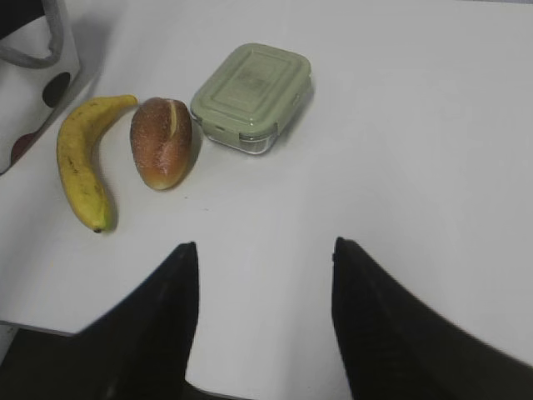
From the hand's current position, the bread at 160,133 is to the left.
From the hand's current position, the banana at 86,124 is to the left.
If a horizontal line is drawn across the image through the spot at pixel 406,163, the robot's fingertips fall below it.
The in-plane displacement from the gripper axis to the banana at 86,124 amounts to 0.20 m left and 0.06 m down.
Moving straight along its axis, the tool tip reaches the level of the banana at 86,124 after 0.36 m.
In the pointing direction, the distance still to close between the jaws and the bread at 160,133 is 0.31 m.
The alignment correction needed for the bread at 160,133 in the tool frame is 0.10 m left and 0.05 m down.
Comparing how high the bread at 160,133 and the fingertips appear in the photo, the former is higher.
